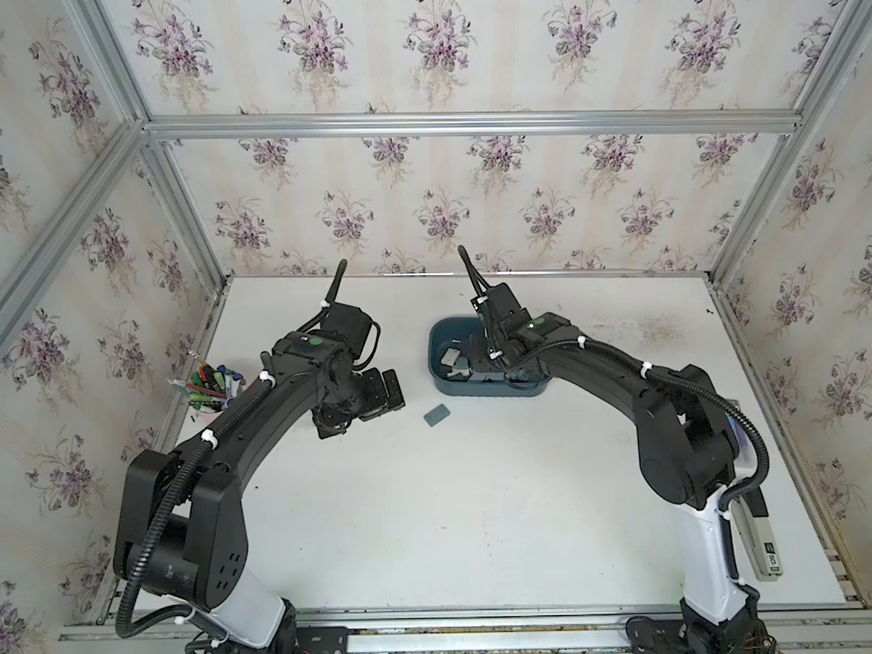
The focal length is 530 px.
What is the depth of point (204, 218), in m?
1.12
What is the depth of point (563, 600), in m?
0.79
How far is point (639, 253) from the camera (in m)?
1.23
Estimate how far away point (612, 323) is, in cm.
113.7
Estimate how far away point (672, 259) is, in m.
1.25
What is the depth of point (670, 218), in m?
1.16
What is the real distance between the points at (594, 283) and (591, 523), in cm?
57.2
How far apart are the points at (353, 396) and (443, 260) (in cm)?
56.7
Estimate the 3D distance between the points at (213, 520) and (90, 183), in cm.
64.2
